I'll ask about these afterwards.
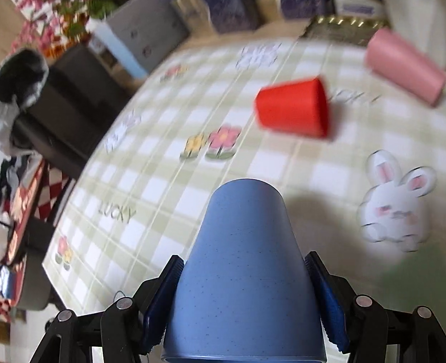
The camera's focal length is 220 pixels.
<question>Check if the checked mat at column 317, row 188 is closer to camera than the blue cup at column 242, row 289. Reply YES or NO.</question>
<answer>NO</answer>
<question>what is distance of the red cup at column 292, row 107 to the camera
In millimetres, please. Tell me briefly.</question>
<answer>Estimated at 187 mm.</answer>
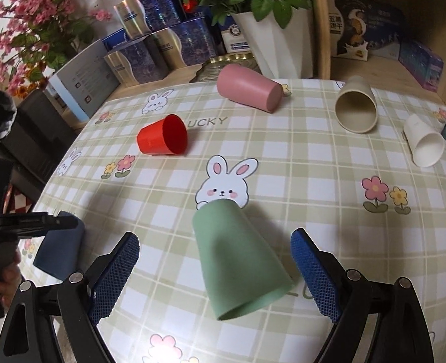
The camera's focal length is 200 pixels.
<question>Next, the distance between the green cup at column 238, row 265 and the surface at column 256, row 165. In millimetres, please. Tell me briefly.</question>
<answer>Roughly 164 mm in a straight line.</answer>
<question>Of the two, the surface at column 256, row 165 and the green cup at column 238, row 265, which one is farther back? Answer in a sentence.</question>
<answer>The surface at column 256, row 165 is further.</answer>
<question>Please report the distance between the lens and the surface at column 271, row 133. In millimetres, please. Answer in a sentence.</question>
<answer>It's about 307 mm away.</answer>
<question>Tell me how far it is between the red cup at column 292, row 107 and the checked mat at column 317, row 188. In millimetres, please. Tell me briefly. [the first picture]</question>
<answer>78 mm or so.</answer>
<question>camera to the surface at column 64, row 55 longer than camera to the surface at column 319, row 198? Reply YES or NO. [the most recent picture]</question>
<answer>YES</answer>
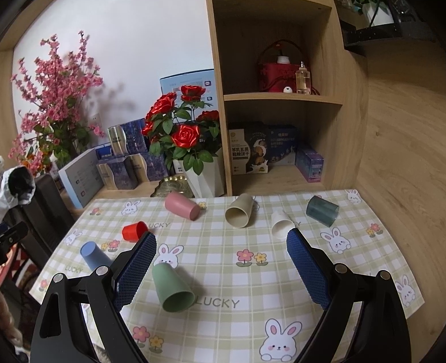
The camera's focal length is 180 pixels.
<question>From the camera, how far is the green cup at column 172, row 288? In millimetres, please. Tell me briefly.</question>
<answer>Close to 278 mm.</answer>
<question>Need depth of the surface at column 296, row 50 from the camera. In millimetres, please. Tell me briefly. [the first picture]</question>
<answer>Close to 321 mm.</answer>
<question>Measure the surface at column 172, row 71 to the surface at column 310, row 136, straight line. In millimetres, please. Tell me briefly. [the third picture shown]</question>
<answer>Approximately 761 mm.</answer>
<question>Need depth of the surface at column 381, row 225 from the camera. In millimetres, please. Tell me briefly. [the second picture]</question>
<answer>Around 185 mm.</answer>
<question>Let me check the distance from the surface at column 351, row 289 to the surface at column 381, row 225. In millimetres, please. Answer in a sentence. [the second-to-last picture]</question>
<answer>It's about 183 mm.</answer>
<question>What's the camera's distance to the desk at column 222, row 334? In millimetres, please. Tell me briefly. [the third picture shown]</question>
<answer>About 243 mm from the camera.</answer>
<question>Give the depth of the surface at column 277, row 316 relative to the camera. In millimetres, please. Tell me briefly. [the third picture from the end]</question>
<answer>Estimated at 64 mm.</answer>
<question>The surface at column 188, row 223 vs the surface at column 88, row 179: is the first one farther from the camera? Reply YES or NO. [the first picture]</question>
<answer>NO</answer>
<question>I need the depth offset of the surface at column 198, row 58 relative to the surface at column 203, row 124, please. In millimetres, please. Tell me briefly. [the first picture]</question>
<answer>Just about 139 mm.</answer>
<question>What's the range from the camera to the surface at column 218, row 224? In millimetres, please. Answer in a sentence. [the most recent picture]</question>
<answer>The depth is 527 mm.</answer>
